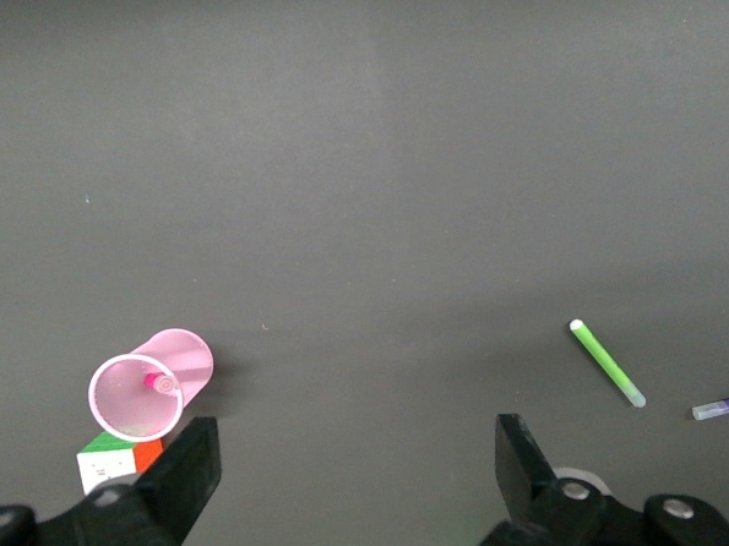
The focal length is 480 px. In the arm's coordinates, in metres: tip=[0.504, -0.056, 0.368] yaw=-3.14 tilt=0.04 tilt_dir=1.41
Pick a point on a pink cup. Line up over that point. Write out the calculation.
Pink cup: at (141, 389)
Where the gripper would land: (381, 280)
Offset right in the picture ~ -0.263 m
Offset up in the picture ~ -0.113 m
Picture right, in the arm's axes = (cos(yaw), sin(yaw)) = (cos(-3.14), sin(-3.14)) = (-1.000, -0.002)
Picture up, in the arm's axes = (-sin(yaw), cos(yaw)) = (0.002, -1.000)
Move = offset right * picture right + offset up * picture up = -0.263 * (-1.000, -0.002) + (-0.113) * (0.002, -1.000) = (0.263, 0.114) m
New position = tip + move = (0.504, -0.056) + (0.263, 0.114) = (0.767, 0.058) m
Distance to move = sqrt(0.263**2 + 0.114**2) = 0.287 m
Lined up to begin with (within 0.02 m)? 0.287 >= 0.02, so no
